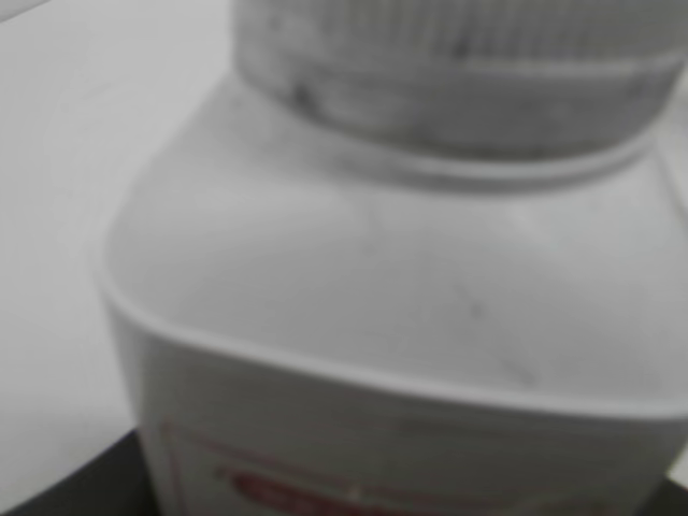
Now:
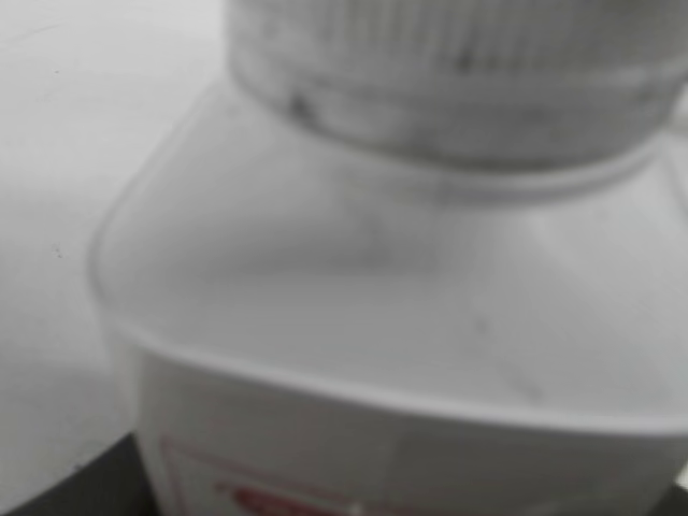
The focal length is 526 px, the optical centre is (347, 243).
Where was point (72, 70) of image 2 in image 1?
[143, 136]
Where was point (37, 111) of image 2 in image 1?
[116, 180]
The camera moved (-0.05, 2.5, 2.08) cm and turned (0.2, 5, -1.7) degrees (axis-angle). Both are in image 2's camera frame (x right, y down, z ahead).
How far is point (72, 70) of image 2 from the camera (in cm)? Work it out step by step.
In image 1: (143, 136)
Lens distortion: small
Corrected for the turn = (143, 136) rotated by (-0.2, -5, 1.7) degrees = (92, 127)
Shift in y = 127 - 70 = 57 px
Pixels from centre = 127 - 243 = -116 px
Depth = (focal length * move down - pixels from centre * move ahead) / shift = (526 * 2.5 - (-116) * 2.08) / 57 = (1315 - (-241.28)) / 57 = 1556.28 / 57 = 27.3 cm
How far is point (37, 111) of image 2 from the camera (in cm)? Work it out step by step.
In image 1: (116, 180)
Lens distortion: small
Corrected for the turn = (116, 180) rotated by (-0.2, -5, 1.7) degrees = (61, 171)
Shift in y = 171 - 111 = 60 px
Pixels from centre = 171 - 243 = -72 px
Depth = (focal length * move down - pixels from centre * move ahead) / shift = (526 * 2.5 - (-72) * 2.08) / 60 = (1315 - (-149.76)) / 60 = 1464.76 / 60 = 24.4 cm
